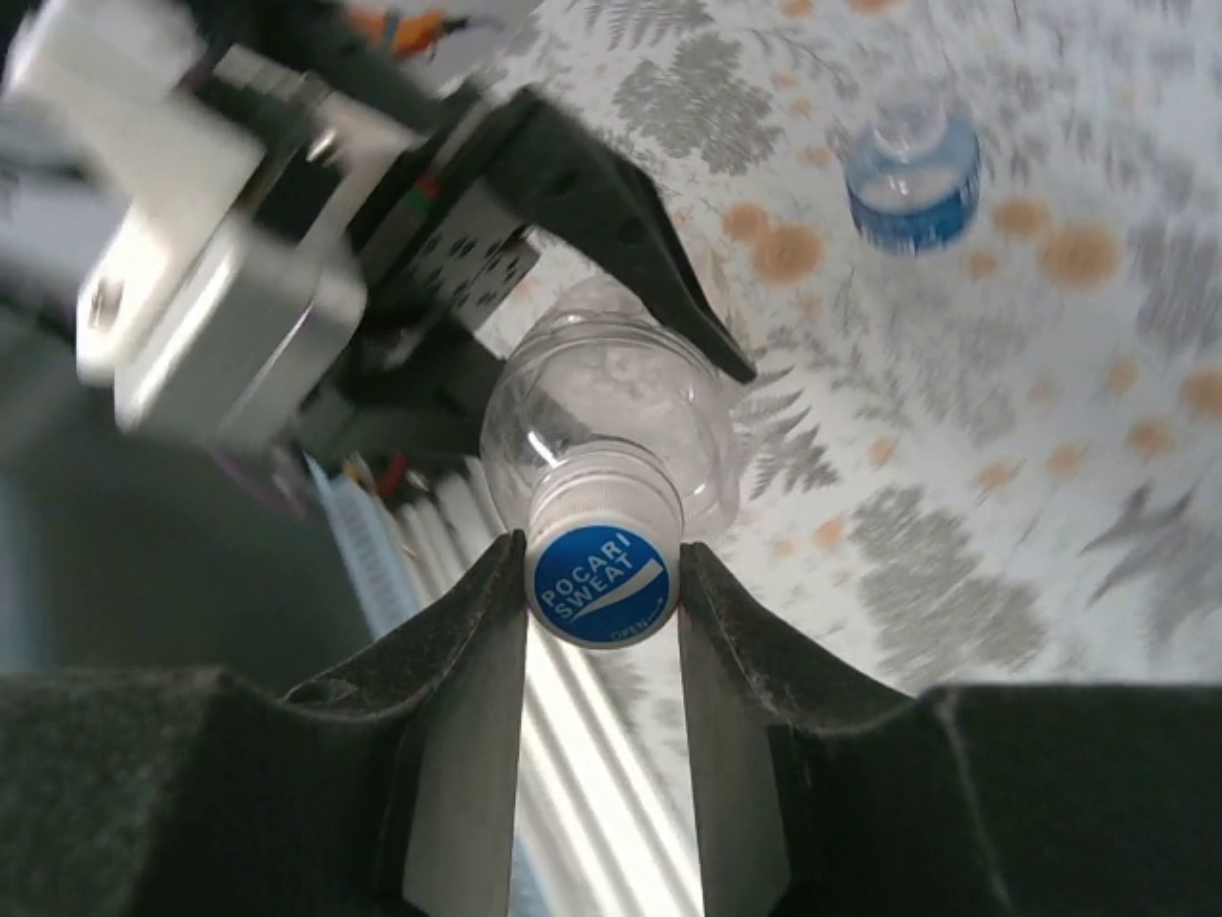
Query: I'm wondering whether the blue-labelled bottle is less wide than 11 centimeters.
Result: Yes
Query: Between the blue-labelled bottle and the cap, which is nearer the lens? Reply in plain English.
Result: Comparing the cap with the blue-labelled bottle, the nearer to the camera is the cap.
